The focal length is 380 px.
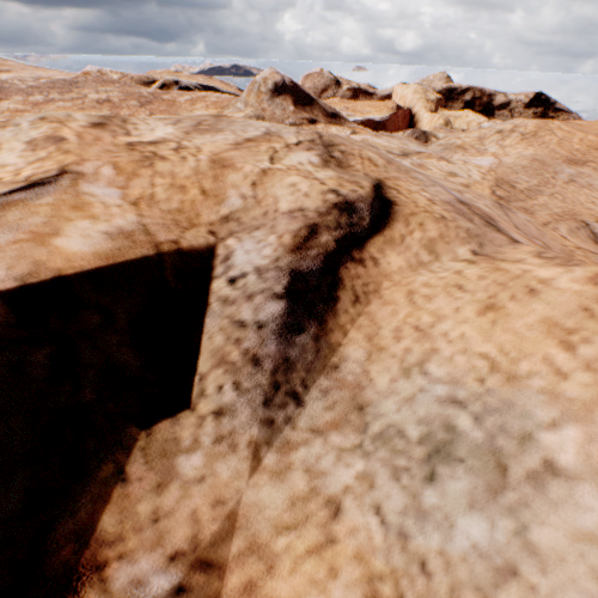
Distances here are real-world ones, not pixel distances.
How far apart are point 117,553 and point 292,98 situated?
73.2 feet

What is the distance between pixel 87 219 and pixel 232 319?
79.0 inches

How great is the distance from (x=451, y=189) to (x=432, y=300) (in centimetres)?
438

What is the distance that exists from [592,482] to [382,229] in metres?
3.59

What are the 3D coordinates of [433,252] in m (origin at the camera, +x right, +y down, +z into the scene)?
(1.82, -0.62, 5.05)

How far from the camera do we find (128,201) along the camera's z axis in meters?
5.10

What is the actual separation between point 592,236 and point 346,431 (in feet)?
25.5

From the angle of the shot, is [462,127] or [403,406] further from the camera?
[462,127]

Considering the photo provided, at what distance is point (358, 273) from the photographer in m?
4.79

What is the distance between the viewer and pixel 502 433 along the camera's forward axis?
3173 millimetres

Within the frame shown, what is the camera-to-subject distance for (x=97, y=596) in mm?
2649

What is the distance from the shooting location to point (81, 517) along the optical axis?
2.97 metres

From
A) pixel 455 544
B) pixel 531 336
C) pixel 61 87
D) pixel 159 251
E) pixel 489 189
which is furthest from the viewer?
pixel 61 87

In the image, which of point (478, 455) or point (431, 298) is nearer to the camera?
point (478, 455)

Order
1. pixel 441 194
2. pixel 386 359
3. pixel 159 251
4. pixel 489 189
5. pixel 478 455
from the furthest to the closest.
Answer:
pixel 489 189 → pixel 441 194 → pixel 159 251 → pixel 386 359 → pixel 478 455

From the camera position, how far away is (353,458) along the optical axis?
11.9 feet

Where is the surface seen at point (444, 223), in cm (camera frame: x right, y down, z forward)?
(205, -106, 528)

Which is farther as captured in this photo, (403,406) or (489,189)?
(489,189)

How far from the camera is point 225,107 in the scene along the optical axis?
22.6m

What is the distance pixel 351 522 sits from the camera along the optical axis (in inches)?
127

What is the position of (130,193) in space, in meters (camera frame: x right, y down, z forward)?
(-2.19, -1.38, 5.27)

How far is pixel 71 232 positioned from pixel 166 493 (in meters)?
2.89

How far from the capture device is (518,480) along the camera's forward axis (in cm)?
289
